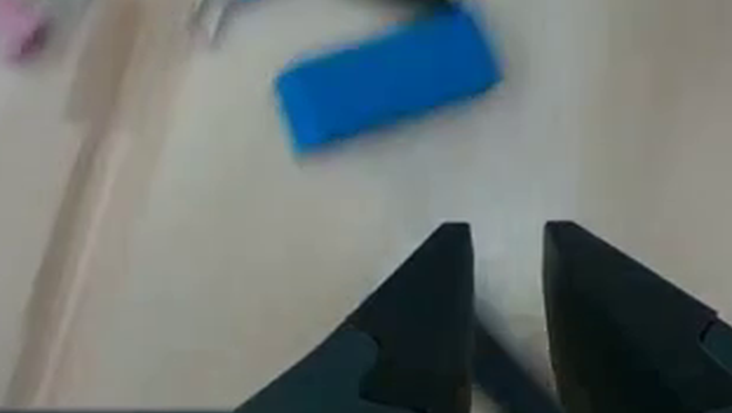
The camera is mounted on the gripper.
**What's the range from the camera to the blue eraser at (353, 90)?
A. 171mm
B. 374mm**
A

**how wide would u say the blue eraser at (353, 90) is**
20mm

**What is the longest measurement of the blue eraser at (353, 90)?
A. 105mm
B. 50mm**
B

